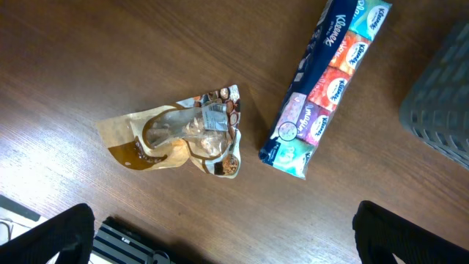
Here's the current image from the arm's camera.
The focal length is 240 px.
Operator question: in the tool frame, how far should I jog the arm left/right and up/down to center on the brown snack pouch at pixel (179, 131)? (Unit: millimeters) Aligning the claw with the brown snack pouch at pixel (179, 131) in the end effector's frame takes 84 millimeters left and 86 millimeters down.
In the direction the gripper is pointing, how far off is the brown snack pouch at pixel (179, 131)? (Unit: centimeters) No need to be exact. The brown snack pouch at pixel (179, 131) is 25 centimeters ahead.
